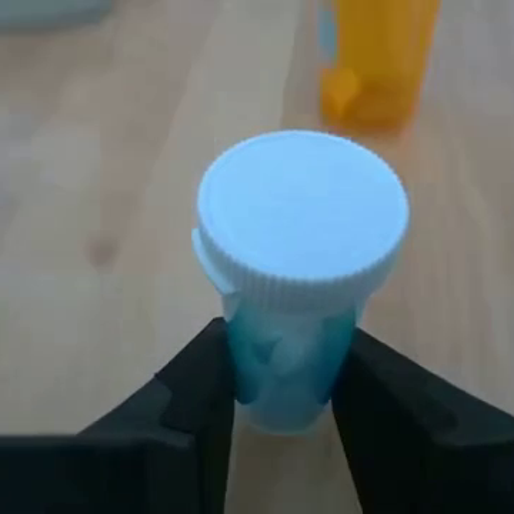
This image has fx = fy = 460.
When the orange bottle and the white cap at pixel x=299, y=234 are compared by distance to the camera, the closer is the white cap.
